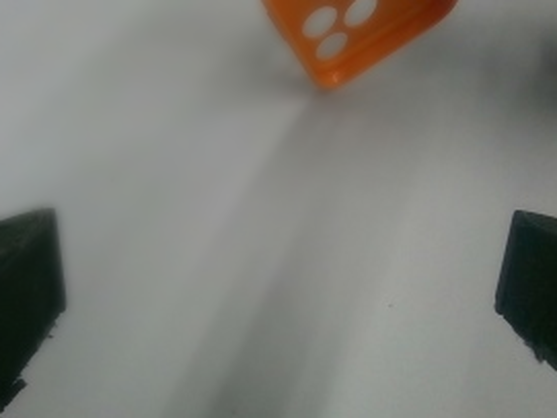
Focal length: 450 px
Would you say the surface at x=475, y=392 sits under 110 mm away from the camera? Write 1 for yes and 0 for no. 0
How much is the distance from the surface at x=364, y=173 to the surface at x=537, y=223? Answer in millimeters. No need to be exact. Approximately 133 mm.
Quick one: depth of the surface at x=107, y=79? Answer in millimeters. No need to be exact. Approximately 216 mm.
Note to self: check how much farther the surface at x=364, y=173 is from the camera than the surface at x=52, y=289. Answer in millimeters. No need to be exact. Approximately 135 mm.
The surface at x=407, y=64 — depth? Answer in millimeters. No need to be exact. Approximately 257 mm.
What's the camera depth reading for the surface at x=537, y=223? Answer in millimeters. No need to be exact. Approximately 82 mm.
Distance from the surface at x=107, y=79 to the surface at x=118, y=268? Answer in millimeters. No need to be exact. Approximately 103 mm.
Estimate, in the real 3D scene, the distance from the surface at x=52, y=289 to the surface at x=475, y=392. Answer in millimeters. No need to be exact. Approximately 156 mm.
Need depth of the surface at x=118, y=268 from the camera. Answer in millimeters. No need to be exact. Approximately 169 mm.
